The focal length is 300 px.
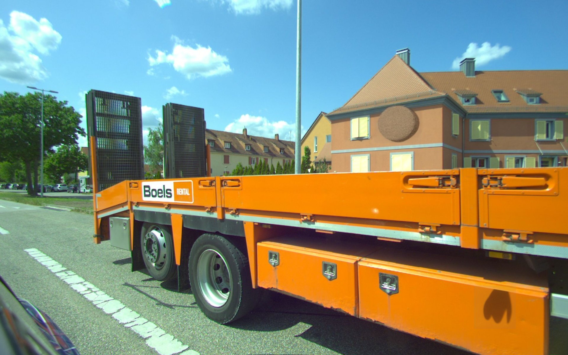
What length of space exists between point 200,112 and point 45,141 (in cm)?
3063

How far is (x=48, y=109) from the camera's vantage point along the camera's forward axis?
30.0 meters

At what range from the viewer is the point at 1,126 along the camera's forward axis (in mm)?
26991

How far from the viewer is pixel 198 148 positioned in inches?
279

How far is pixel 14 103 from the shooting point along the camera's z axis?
1140 inches

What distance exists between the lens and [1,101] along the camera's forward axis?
2825 cm

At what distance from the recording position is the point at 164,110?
6.69 m

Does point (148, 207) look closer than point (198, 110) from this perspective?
Yes

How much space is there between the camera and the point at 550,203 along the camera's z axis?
1.36m

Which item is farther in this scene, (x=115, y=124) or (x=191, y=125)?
(x=191, y=125)

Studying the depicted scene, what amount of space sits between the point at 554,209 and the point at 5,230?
45.0 feet

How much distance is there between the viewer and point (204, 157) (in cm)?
715

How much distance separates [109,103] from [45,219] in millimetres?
10192

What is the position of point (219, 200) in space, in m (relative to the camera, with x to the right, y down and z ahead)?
(-0.59, 0.23, 2.90)

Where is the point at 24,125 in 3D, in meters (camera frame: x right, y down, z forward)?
(-24.21, -4.70, 28.04)

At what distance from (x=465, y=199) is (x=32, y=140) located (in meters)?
37.3

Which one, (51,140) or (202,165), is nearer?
(202,165)

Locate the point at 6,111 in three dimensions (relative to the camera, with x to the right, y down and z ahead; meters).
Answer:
(-28.81, -6.70, 31.10)

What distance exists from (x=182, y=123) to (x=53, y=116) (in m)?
30.9

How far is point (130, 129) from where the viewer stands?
233 inches

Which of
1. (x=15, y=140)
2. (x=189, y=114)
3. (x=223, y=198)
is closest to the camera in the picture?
(x=223, y=198)

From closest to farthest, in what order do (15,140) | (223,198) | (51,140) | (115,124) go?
(223,198), (115,124), (15,140), (51,140)

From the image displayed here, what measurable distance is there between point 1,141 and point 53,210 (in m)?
17.7
